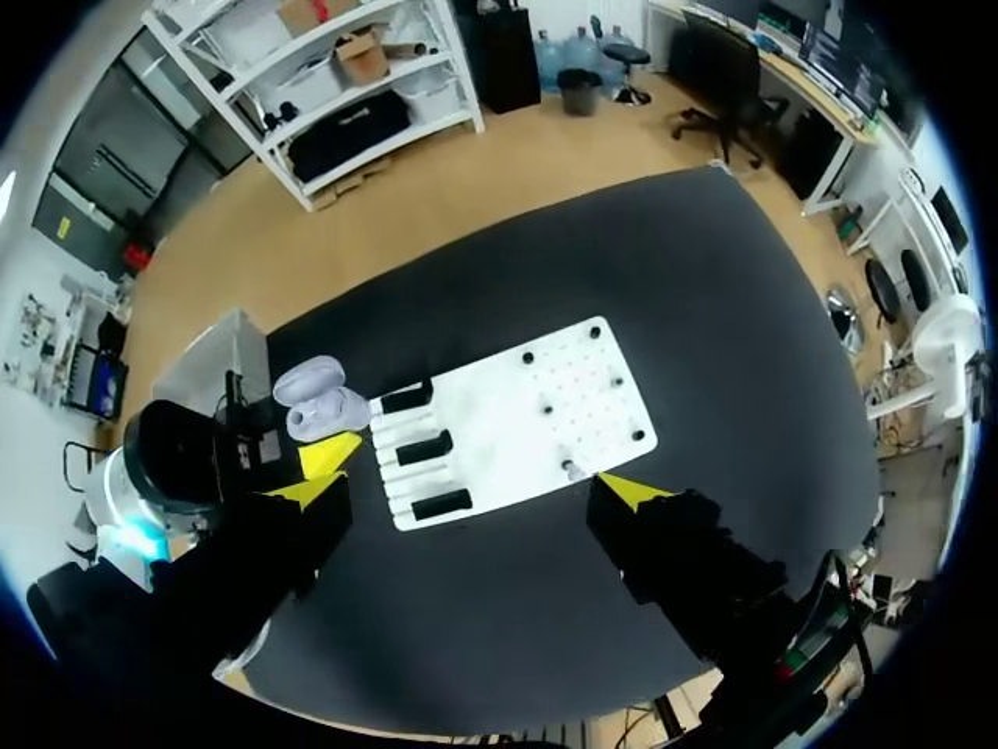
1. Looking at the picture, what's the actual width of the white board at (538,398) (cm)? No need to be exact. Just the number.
16
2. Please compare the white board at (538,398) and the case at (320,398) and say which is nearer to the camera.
case
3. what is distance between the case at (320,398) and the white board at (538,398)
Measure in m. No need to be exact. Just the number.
0.23
